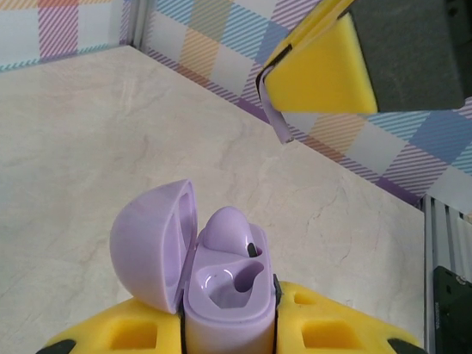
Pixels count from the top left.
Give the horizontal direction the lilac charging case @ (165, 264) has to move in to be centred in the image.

right

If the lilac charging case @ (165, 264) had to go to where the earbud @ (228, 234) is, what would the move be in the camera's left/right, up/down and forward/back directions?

right 1.3 cm / up 0.4 cm / forward 1.6 cm

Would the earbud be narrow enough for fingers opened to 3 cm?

yep

